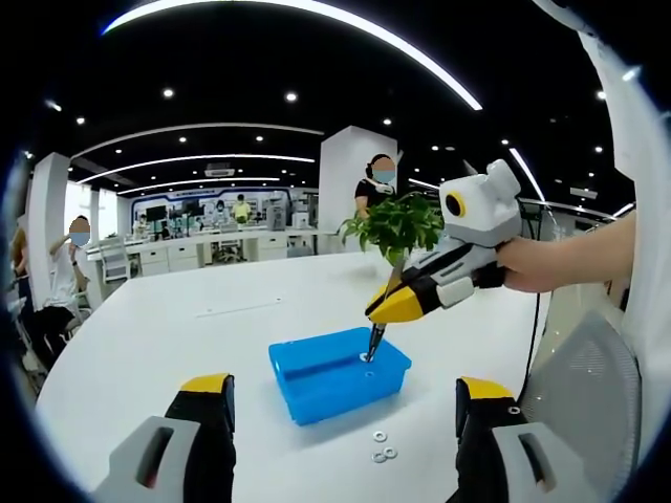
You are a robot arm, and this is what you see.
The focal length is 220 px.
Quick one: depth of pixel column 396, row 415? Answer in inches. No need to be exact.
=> 9 in
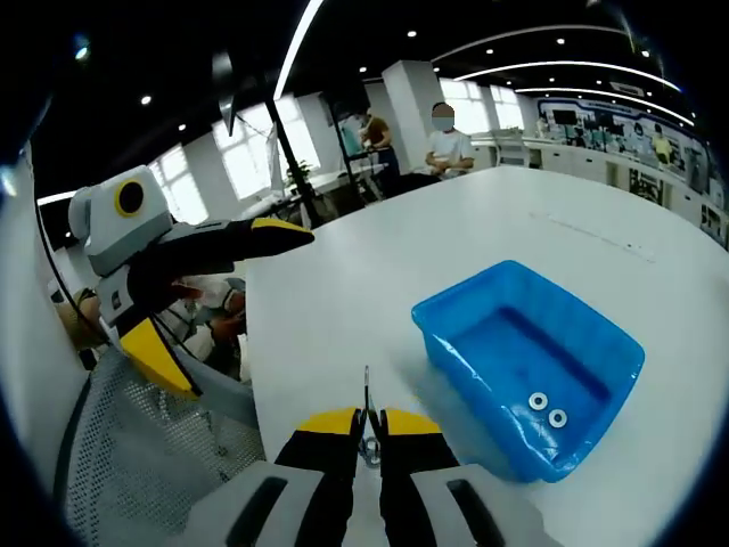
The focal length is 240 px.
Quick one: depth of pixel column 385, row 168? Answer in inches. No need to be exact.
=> 81 in
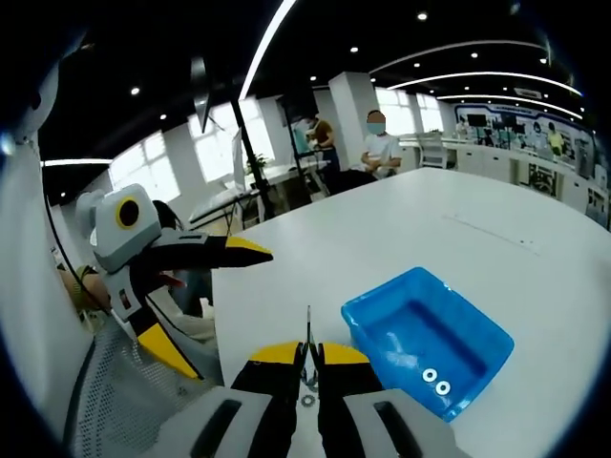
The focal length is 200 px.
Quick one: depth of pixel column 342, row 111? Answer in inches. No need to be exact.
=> 132 in
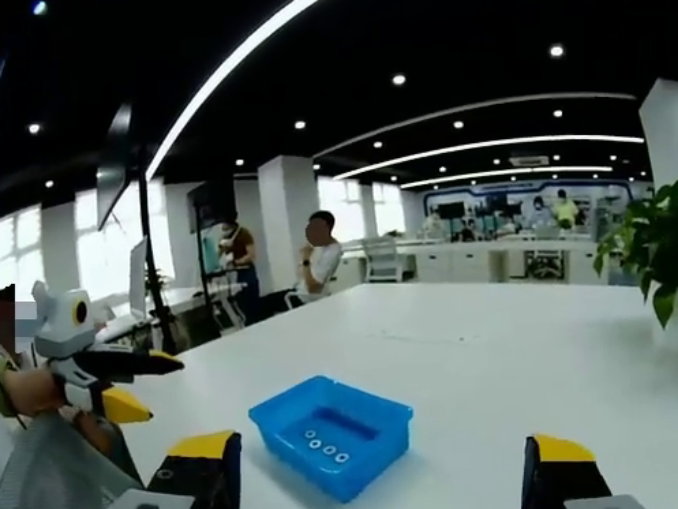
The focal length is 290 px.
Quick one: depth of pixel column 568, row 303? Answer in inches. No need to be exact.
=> 24 in
